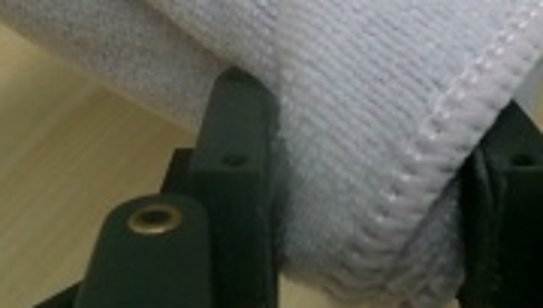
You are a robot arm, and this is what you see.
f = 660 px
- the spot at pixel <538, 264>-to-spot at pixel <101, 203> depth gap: 15.2 centimetres.
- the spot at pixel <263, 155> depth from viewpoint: 8.0 centimetres.
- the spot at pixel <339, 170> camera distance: 8.6 centimetres.
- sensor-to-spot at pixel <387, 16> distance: 8.5 centimetres.
